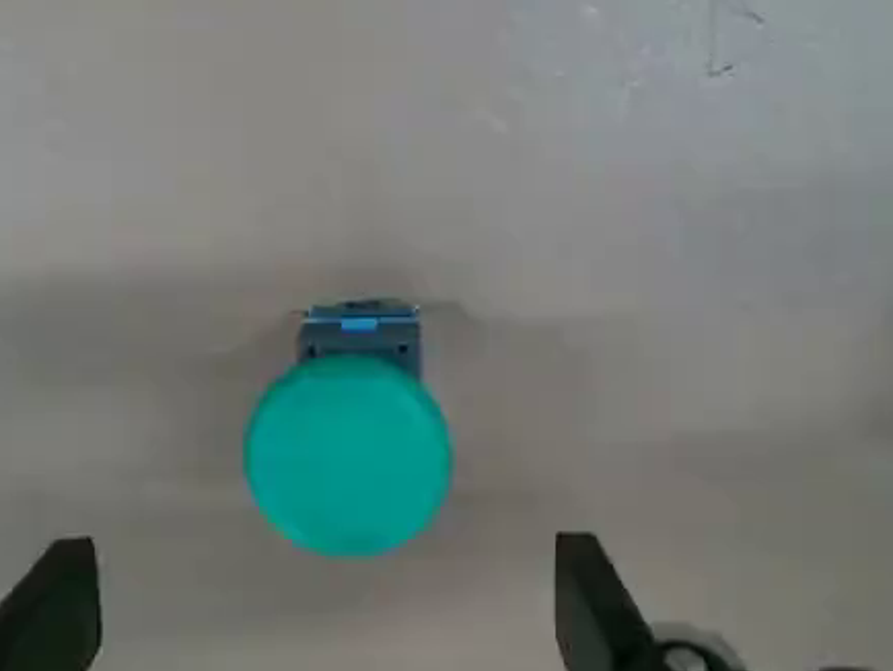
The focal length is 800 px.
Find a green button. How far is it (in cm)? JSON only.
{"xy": [348, 449], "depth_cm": 14.8}
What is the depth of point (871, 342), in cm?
21.4
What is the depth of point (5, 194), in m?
0.220
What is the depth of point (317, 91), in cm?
21.3
